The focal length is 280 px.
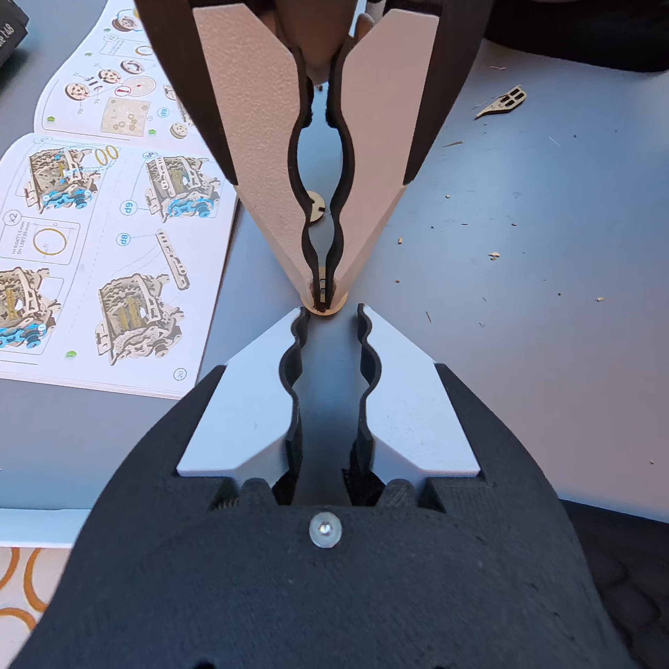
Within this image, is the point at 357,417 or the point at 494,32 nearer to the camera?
the point at 357,417

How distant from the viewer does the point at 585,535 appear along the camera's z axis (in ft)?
0.38

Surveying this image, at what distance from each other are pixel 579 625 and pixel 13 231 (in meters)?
0.27

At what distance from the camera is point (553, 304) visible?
0.17 metres

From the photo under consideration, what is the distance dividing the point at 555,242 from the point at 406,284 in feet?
0.34

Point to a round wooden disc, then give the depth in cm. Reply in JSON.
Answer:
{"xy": [324, 314], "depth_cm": 15.4}

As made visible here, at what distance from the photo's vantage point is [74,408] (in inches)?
5.41

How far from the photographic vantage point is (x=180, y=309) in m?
0.15

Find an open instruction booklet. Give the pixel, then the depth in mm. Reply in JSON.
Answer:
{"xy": [108, 235], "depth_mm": 162}

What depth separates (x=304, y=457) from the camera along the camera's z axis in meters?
0.14

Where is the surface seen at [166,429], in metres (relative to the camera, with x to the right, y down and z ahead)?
(-0.044, 0.025, 0.073)

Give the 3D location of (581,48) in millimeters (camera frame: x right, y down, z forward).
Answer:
(194, -225, 221)

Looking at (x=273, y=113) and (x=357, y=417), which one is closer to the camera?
(x=273, y=113)

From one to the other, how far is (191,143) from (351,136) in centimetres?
15.1

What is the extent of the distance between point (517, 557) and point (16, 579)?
18.8cm

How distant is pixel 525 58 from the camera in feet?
0.74

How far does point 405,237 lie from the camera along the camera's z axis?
0.17m

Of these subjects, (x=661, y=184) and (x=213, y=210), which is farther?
(x=661, y=184)

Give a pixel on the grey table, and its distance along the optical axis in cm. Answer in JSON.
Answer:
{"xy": [507, 253], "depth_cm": 17.4}

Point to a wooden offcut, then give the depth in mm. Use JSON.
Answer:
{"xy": [503, 101], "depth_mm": 210}

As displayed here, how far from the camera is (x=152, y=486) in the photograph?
0.199 feet
